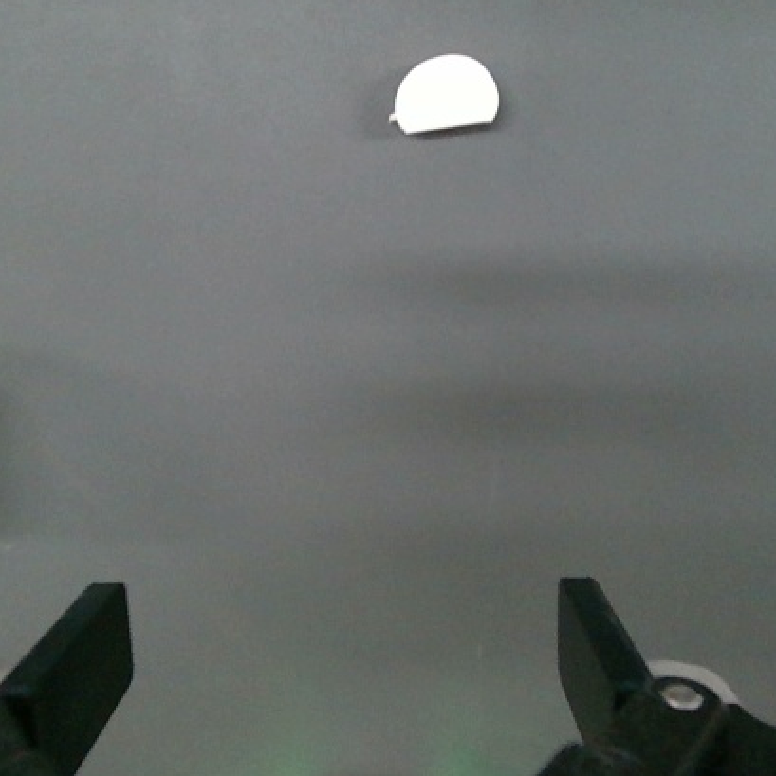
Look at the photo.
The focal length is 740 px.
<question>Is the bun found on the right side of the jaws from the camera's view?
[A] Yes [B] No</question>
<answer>[A] Yes</answer>
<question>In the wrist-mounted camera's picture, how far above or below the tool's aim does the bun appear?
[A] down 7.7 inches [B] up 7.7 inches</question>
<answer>[B] up 7.7 inches</answer>
